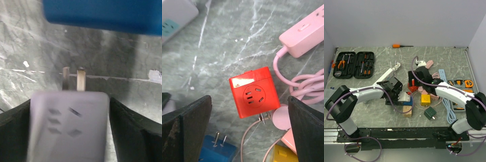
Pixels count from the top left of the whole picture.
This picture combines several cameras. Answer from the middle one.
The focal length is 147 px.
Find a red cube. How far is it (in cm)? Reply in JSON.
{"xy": [254, 96], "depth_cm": 19.9}
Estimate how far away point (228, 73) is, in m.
0.268
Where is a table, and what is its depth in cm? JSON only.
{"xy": [244, 44], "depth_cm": 26.6}
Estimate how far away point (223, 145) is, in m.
0.242
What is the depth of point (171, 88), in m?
0.282
